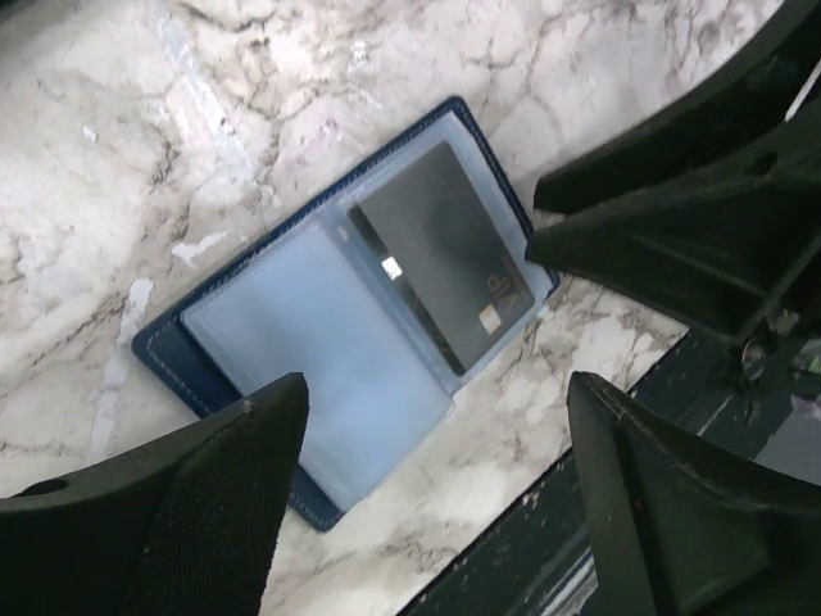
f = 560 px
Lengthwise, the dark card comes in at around 0.084 m.
